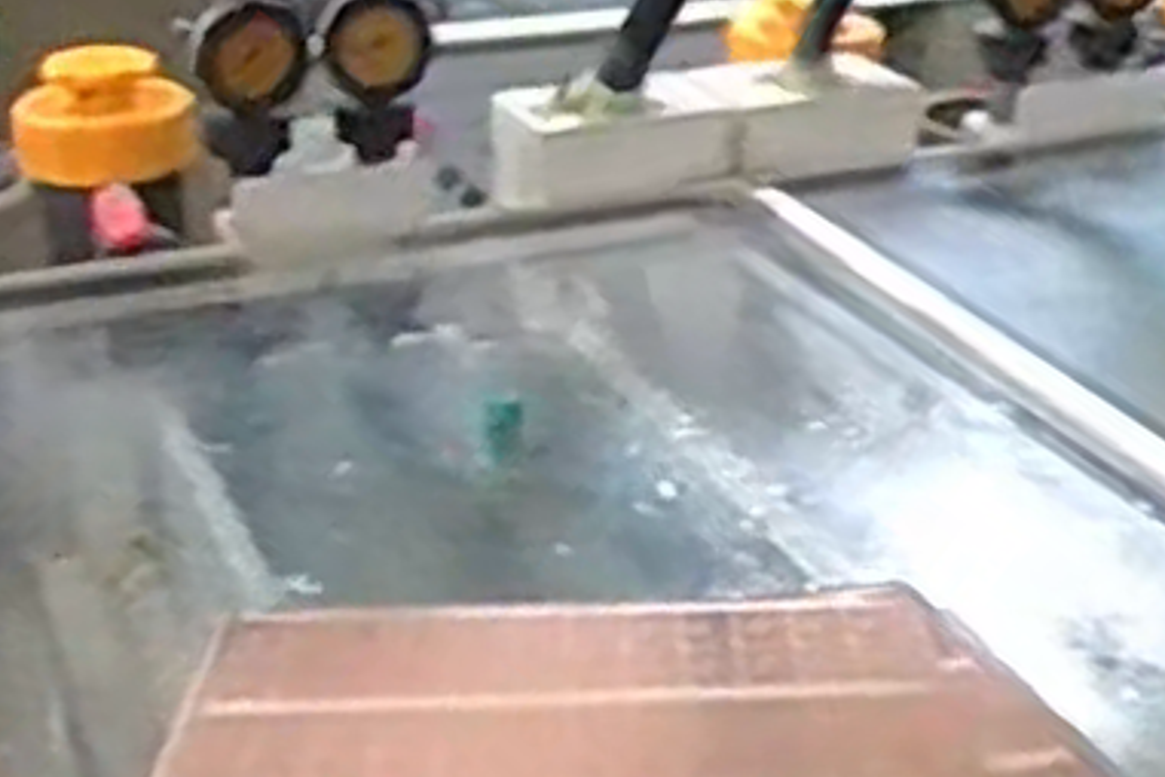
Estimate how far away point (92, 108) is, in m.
1.416
